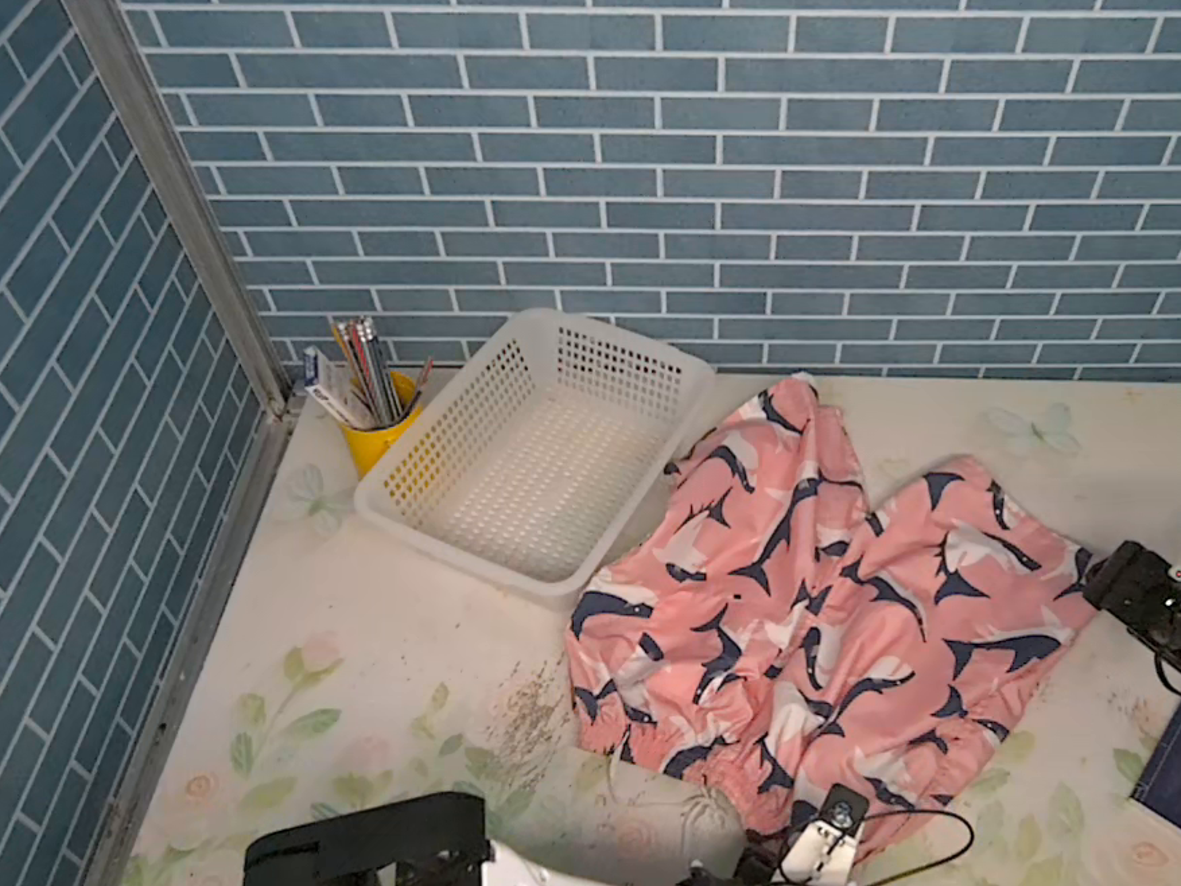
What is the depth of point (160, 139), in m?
0.98
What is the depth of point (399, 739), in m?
0.94
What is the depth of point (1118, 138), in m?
1.00
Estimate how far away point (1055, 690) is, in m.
0.97
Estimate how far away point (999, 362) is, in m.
1.24
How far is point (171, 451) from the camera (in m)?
1.05
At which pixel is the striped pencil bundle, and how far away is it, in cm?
(381, 397), 106.9 cm
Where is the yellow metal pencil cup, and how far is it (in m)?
(365, 445), 1.064 m
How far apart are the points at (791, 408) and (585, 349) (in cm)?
25.5
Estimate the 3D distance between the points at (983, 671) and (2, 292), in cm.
90.3
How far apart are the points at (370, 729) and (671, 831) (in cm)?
30.5
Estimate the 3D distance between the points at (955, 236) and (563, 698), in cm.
64.6
